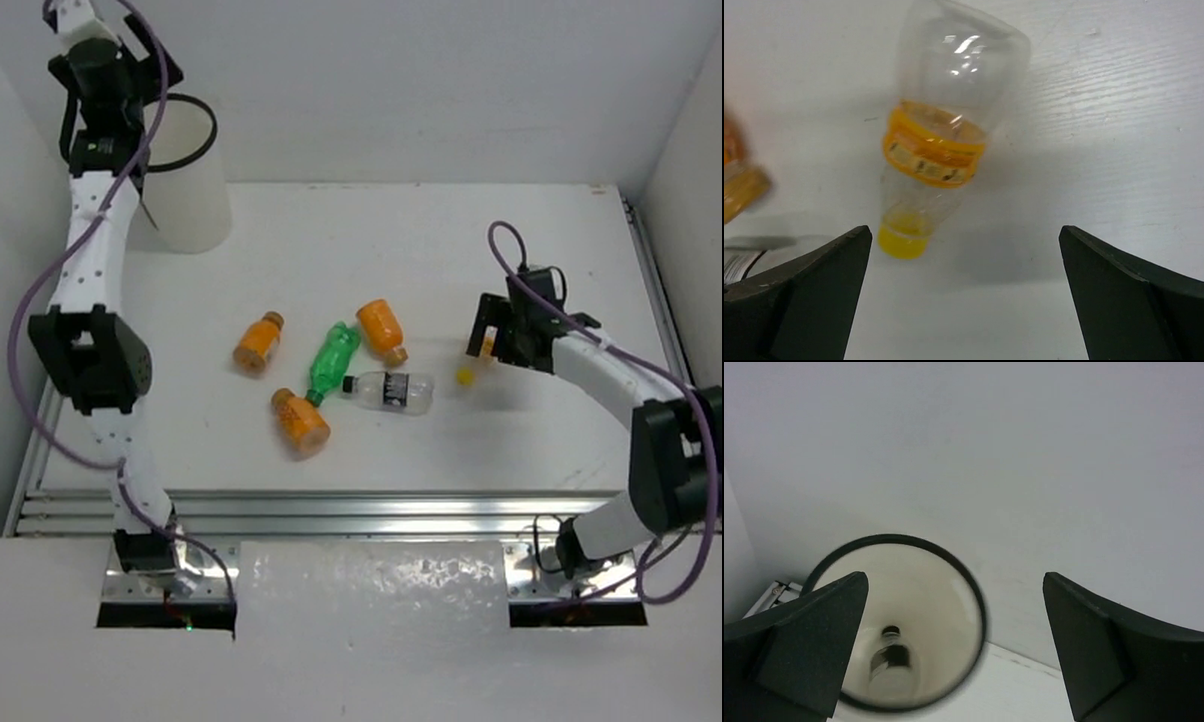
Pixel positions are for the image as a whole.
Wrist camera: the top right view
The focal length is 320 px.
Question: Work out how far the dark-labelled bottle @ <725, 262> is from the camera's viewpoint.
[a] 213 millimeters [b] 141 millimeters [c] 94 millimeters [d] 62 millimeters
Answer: [a] 213 millimeters

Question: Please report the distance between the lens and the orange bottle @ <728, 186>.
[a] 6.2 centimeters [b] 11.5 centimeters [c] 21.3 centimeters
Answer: [c] 21.3 centimeters

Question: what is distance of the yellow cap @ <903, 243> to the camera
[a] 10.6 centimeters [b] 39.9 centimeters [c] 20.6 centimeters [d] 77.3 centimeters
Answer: [c] 20.6 centimeters

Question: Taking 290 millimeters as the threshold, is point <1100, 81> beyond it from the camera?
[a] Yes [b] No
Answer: [b] No

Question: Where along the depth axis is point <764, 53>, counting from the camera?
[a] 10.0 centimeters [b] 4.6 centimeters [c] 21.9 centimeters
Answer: [c] 21.9 centimeters

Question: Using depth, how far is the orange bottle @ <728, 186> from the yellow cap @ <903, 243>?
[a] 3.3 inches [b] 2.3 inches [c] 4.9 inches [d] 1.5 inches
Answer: [c] 4.9 inches

